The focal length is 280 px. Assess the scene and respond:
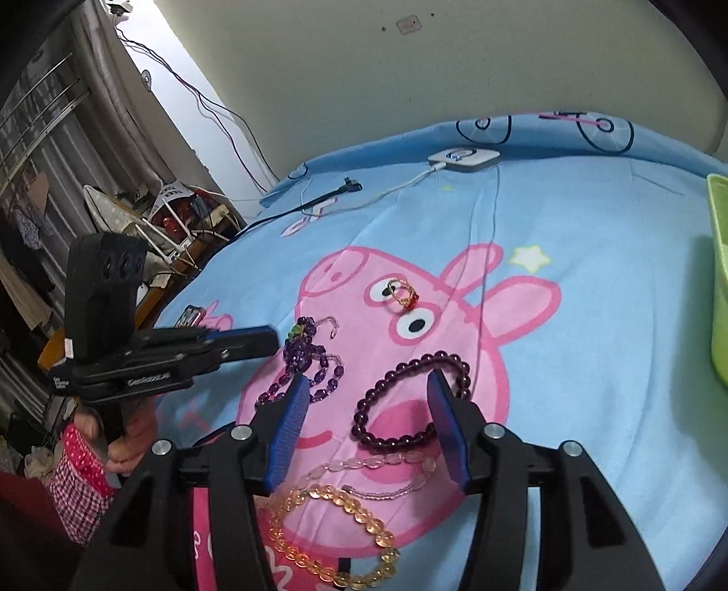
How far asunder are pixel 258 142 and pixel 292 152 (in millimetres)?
138

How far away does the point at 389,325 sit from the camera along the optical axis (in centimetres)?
18.0

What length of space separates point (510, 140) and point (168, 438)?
49.9cm

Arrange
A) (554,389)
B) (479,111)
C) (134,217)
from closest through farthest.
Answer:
(554,389), (479,111), (134,217)

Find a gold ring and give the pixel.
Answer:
(403, 295)

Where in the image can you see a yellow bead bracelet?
(327, 532)

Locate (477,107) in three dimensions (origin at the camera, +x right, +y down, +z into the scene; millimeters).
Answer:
(143, -263, 270)

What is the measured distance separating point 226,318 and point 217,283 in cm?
13.6

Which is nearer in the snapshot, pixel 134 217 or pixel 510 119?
pixel 510 119

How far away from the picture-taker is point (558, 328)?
12.1 centimetres

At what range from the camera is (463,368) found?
13.2 cm

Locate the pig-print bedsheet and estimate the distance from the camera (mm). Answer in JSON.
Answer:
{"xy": [591, 318], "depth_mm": 113}

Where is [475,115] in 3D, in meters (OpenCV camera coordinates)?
(0.144, -0.257, 0.281)

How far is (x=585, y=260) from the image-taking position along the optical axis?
0.444 feet

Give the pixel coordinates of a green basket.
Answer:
(722,291)

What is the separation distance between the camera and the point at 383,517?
0.100 metres

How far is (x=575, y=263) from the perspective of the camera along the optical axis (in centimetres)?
13.8

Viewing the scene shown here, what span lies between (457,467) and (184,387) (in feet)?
0.473

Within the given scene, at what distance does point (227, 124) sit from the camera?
0.560 metres

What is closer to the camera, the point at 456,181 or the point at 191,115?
the point at 456,181

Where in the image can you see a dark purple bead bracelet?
[381,385]

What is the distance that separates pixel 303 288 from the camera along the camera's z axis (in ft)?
0.859

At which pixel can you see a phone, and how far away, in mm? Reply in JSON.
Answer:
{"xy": [189, 316], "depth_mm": 359}
